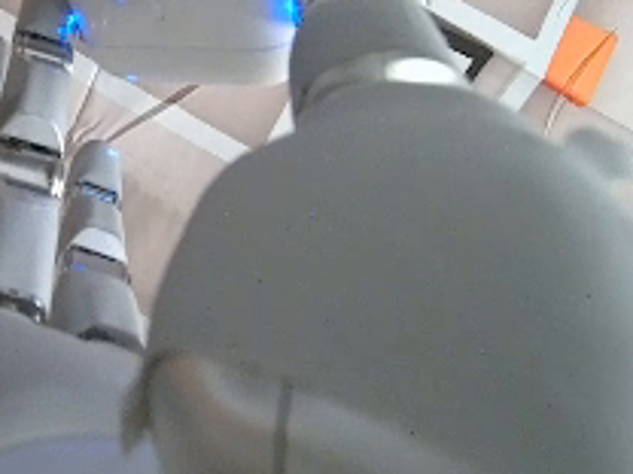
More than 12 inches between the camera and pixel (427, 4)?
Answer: yes
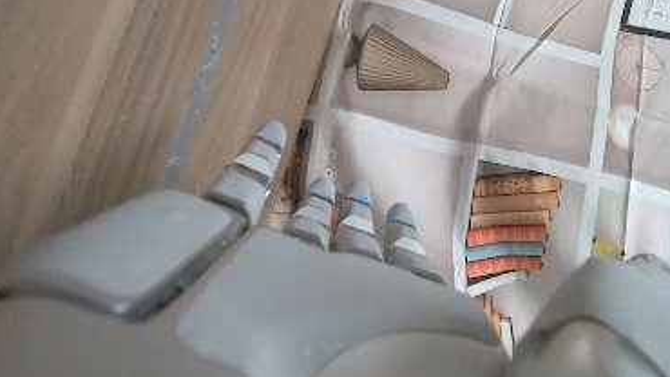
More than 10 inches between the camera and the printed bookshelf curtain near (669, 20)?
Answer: yes
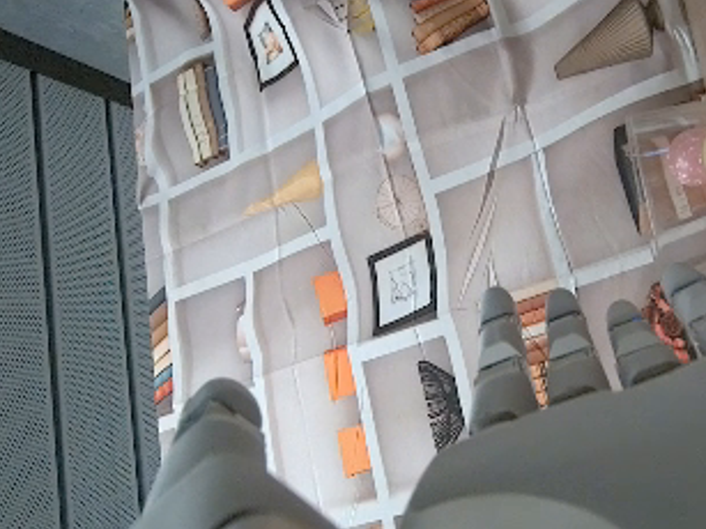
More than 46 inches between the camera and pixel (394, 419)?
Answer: no
